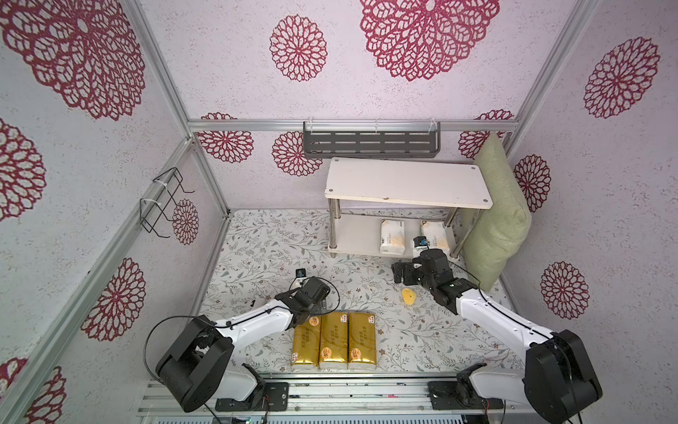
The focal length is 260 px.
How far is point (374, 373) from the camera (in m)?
0.814
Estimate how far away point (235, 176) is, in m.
1.137
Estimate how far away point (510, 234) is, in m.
0.738
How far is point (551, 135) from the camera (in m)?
0.835
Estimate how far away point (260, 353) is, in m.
0.833
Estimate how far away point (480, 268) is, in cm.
90.0
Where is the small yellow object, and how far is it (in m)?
(409, 296), 0.934 m
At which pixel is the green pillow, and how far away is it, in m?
(495, 233), 0.775 m
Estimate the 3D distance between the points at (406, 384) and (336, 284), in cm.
39.5
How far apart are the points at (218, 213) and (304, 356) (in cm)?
81.5
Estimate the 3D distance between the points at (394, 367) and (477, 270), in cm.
43.3
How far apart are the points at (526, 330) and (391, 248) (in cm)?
52.9
